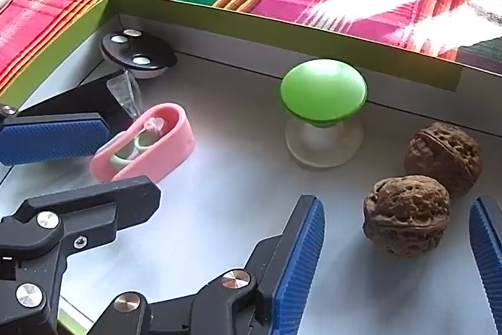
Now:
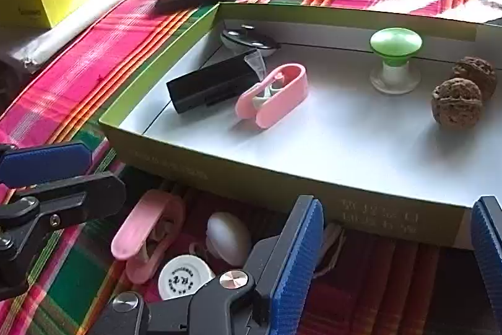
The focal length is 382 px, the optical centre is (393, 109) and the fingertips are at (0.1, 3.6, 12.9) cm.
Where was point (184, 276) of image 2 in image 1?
out of view
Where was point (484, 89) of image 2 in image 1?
[456, 186]
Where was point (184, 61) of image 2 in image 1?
[61, 73]
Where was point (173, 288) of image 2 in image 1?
out of view
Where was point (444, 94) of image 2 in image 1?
[384, 208]
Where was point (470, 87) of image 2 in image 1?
[431, 197]
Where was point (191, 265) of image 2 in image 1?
out of view
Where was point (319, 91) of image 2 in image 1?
[211, 146]
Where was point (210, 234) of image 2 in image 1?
out of view
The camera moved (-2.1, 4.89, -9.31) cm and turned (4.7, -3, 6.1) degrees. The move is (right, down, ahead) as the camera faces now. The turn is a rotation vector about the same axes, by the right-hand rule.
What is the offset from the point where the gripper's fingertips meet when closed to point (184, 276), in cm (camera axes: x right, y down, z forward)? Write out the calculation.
In image 1: out of view, so can't triangulate
Depth ≈ 13.4 cm
Right of the camera ≈ -8.9 cm
Down from the camera ≈ 7.1 cm
Offset = (right, down, depth) - fingertips = (-8.9, 7.1, 13.4) - (0.1, 3.6, 12.9) = (-9.0, 3.5, 0.5) cm
Between the fingers? no
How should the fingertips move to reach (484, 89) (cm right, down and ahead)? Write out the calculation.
In image 1: (456, 186)
Lens distortion: small
Corrected for the turn = (456, 186) rotated by (-4.7, 3, -6.1) degrees = (488, 212)
Disparity in y = 212 - 89 = 123 px
Pixels from centre = 212 - 109 = 103 px
Depth = (focal length × move down - pixels from centre × move ahead) / disparity = (382 × 4.89 - 103 × (-9.31)) / 123 = (1867.98 - (-958.93)) / 123 = 2826.91 / 123 = 23.0 cm
Right of the camera = (x - centre x) × depth / focal length = (484 - 393) × 23.0 / 382 = 5.5 cm
Down from the camera = (y - centre y) × depth / focal length = (89 - 109) × 23.0 / 382 = -1.2 cm
Offset = (right, down, depth) - fingertips = (5.5, -1.2, 23.0) - (0.1, 3.6, 12.9) = (5.4, -4.8, 10.1) cm
Between the fingers? no
